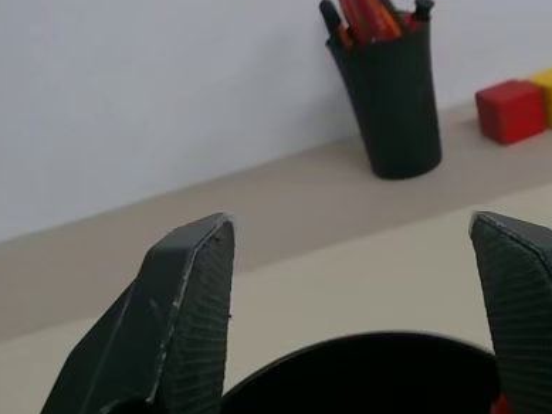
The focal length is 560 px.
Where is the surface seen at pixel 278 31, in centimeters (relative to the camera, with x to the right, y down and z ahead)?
(0.3, -16.2, 51.6)

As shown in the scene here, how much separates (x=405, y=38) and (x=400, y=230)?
0.14 m

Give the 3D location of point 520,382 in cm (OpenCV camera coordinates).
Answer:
(3.6, 2.6, 8.1)

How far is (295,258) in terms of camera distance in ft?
1.31

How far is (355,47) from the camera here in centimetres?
41.6

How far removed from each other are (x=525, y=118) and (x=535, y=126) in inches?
0.52

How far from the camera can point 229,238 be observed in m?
0.10

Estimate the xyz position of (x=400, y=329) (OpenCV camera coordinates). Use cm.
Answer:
(6.5, 6.4, 29.4)

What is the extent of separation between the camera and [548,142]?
44.4cm

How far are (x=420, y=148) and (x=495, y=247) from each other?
37.5cm

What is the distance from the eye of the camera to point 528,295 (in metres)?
0.08

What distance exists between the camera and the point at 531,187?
39.2 cm

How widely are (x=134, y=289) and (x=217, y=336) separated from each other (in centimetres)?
1.8

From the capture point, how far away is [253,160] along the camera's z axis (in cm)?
57.2

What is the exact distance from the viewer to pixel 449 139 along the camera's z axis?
0.50 metres

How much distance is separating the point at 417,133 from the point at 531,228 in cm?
37.5

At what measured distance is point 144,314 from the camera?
6.8 centimetres
